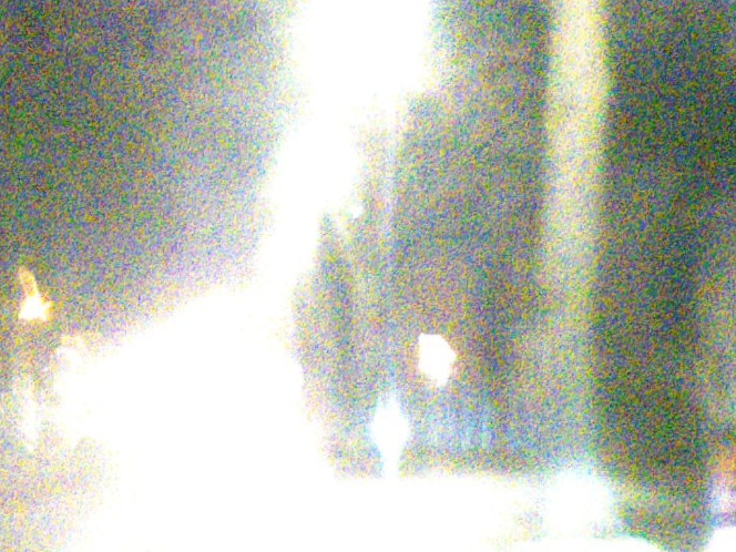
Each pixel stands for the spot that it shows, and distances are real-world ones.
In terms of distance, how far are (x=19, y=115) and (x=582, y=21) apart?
23.8m

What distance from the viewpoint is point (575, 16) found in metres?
15.2

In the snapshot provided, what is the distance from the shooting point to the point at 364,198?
4059 cm

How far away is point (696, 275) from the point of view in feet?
200

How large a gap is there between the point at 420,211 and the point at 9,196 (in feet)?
35.1

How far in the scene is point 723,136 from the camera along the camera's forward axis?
60979mm

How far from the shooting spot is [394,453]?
34.8 meters

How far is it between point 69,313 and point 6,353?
11998 mm

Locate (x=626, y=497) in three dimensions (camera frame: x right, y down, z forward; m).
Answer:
(2.18, 1.79, 15.17)

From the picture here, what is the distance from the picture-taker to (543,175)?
50.6 ft

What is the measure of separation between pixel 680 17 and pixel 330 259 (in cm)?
3382

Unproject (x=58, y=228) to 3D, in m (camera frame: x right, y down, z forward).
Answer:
(-9.75, -1.41, 56.03)

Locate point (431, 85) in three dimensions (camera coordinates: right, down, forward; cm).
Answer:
(141, -407, 4080)

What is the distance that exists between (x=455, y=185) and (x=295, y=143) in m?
3.75

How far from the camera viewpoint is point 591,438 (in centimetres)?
1513

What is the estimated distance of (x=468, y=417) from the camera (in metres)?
51.8

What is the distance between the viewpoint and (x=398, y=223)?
39872 mm
